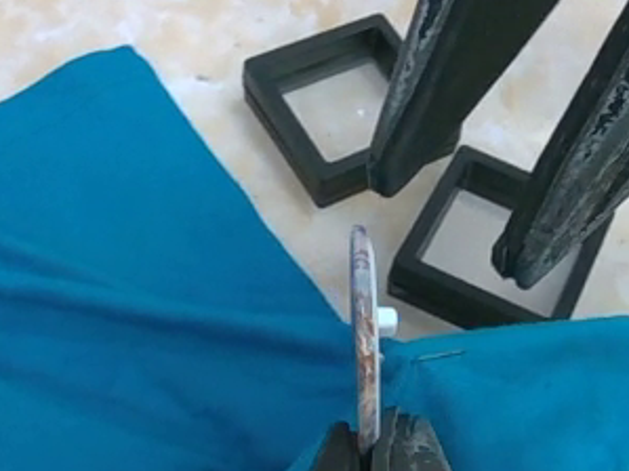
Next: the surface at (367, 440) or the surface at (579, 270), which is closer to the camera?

the surface at (367, 440)

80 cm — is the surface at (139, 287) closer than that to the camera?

yes

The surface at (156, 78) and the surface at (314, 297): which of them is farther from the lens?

the surface at (156, 78)

